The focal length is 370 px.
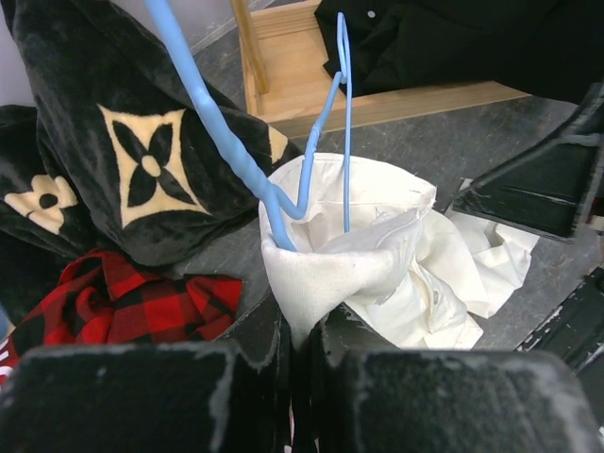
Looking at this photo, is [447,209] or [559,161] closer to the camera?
[559,161]

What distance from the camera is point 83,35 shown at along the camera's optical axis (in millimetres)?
429

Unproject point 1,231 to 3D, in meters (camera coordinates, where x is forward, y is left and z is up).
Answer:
(0.447, 0.377, -0.007)

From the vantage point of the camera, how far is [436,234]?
41.6 centimetres

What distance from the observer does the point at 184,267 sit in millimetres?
530

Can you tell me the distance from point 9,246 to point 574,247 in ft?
2.374

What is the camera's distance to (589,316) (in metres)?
0.455

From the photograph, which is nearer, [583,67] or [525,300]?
[583,67]

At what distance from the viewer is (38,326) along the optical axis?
399mm

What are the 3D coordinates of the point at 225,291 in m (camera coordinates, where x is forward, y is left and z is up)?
(0.468, 0.105, -0.083)

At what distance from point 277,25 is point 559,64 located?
0.445 metres

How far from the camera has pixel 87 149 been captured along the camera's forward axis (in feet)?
1.405

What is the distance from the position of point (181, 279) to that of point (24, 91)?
15.36 inches

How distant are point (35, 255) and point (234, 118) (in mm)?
307

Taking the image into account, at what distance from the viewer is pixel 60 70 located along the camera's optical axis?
16.58 inches

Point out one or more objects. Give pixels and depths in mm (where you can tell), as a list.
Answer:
- red plaid shirt (123, 302): 422 mm
- hanger wire (222, 132)

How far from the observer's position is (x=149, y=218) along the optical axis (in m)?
0.436

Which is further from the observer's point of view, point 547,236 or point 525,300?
point 525,300
